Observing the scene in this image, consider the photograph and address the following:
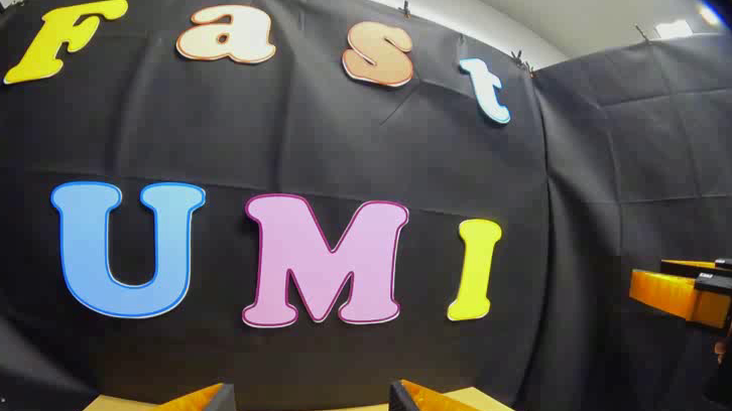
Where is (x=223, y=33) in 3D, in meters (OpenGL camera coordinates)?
(-0.354, 0.544, -0.697)

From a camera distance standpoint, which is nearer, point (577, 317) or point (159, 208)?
point (159, 208)

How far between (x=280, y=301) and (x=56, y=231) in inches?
23.01

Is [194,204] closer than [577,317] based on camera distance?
Yes

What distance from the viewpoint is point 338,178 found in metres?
0.72

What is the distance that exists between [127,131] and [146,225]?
0.27 metres

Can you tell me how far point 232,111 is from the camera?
673mm

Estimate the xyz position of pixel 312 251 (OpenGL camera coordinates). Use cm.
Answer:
(-11.5, -11.1, -67.5)

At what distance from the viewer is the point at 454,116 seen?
2.869ft

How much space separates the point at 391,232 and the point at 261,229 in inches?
11.38

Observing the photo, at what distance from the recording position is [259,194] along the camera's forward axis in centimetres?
66.7

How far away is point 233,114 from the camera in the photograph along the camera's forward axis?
2.210 ft

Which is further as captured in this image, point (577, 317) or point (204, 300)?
point (577, 317)

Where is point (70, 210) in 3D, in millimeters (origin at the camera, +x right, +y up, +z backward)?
(-663, 11, -504)

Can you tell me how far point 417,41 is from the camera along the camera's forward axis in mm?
868

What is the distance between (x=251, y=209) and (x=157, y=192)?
0.710ft

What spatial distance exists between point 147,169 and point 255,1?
639mm

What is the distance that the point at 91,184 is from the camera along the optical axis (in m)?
0.53

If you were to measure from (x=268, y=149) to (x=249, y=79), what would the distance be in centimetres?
21.7

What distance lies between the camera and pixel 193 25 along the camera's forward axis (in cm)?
68.5

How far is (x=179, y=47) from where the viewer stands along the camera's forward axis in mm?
664
